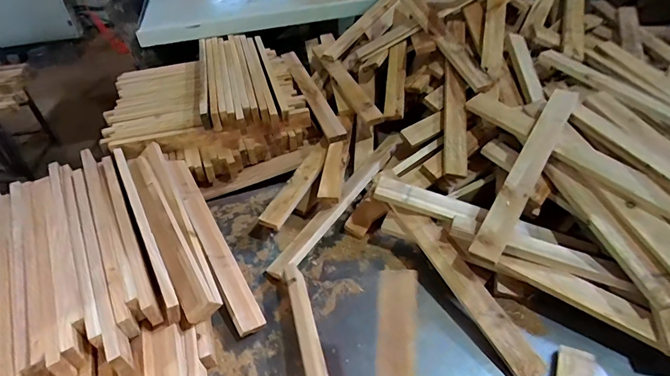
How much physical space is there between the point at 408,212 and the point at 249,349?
418 millimetres

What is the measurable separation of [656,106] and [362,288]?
0.84 meters

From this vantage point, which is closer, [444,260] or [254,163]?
[444,260]

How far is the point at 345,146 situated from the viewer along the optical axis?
1049mm

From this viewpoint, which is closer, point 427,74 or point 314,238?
point 314,238

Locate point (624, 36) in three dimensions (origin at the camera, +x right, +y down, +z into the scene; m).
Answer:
(0.932, -0.490, 1.270)

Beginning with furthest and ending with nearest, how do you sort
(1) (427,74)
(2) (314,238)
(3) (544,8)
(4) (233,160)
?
1. (3) (544,8)
2. (1) (427,74)
3. (4) (233,160)
4. (2) (314,238)

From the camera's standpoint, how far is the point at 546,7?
4.325 feet

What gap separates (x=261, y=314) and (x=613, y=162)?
2.497 ft

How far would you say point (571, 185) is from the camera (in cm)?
81.4

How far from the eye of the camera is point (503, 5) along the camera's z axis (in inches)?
46.09

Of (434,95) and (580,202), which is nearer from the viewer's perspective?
(580,202)

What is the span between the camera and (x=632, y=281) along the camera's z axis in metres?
0.70

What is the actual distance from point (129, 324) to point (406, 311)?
432mm

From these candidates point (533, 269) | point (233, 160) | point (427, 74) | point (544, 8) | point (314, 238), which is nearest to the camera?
point (533, 269)

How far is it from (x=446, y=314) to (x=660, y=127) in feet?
2.12

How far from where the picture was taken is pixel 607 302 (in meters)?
0.69

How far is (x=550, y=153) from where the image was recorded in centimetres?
84.1

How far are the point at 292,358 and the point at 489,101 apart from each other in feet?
2.56

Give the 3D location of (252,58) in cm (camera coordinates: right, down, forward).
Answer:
(-26.1, -40.9, 124.8)

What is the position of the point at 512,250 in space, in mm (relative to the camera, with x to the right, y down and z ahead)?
(336, 119, 745)

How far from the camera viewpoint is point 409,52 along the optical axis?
1237mm

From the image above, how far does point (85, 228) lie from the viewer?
0.76 meters
